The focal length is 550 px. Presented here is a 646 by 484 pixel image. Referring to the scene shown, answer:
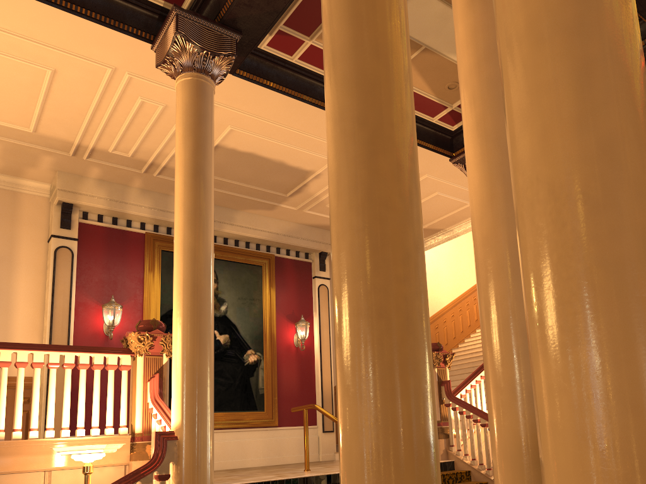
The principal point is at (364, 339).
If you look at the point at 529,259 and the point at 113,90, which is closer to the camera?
the point at 529,259

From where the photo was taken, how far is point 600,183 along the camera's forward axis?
1.23 m

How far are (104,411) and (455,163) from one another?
660cm

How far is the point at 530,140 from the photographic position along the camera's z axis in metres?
1.34

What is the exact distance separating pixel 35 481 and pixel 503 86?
5225 millimetres

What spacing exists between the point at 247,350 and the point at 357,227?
8.80m

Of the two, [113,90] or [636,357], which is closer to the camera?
[636,357]

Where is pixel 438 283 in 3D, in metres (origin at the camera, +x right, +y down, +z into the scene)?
(1.89, -1.47, 14.43)

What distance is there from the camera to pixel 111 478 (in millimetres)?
5368

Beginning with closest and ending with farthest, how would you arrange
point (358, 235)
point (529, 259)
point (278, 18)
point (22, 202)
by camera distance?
point (529, 259) → point (358, 235) → point (278, 18) → point (22, 202)

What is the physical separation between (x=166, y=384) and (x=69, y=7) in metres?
3.63

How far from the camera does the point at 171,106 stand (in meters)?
7.12

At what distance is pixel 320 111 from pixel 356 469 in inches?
263

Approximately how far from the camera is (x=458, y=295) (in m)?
14.9

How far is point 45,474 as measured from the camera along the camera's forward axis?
16.5ft

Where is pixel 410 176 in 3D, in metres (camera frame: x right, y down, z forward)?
(0.15, -0.59, 1.99)

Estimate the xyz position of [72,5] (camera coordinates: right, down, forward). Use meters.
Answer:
(-2.71, -3.04, 4.98)

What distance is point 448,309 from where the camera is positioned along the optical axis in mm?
14481

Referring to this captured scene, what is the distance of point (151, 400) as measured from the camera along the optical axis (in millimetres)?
5493

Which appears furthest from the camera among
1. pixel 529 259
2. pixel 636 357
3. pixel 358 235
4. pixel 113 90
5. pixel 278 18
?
pixel 113 90

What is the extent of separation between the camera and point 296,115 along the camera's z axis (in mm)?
7494

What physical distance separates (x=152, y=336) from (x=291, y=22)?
139 inches

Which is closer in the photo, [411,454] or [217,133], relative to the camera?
[411,454]
